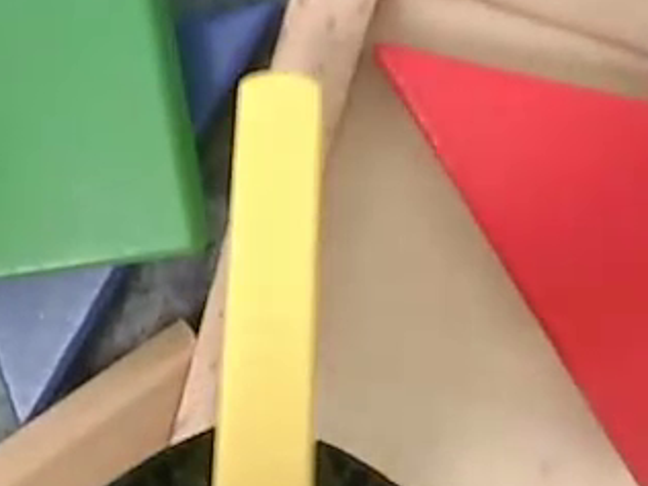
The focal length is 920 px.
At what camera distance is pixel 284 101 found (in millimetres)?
97

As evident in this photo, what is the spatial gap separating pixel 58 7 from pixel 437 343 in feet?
0.209

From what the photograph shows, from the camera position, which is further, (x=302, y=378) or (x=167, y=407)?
(x=167, y=407)

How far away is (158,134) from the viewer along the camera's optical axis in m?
0.108

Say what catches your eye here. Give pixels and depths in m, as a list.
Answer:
- tray [632, 1]: 0.110 m
- plain wood triangle [48, 472]: 0.122 m
- dark blue triangle [60, 339]: 0.123 m

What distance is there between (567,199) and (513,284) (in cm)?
1.5

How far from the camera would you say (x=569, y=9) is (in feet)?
0.362

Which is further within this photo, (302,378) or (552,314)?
(552,314)

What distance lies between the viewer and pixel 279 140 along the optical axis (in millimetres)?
96

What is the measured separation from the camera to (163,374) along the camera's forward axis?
123 mm

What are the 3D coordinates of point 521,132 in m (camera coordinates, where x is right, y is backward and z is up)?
(0.024, -0.114, 0.013)

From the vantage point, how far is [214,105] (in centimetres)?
11.6

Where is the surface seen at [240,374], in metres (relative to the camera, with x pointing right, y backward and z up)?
(-0.008, -0.093, -0.013)

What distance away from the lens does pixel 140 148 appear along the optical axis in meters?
0.108

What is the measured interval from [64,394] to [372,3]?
0.068 m

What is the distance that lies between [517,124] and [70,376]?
69 millimetres

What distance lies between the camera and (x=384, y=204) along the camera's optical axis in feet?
0.403
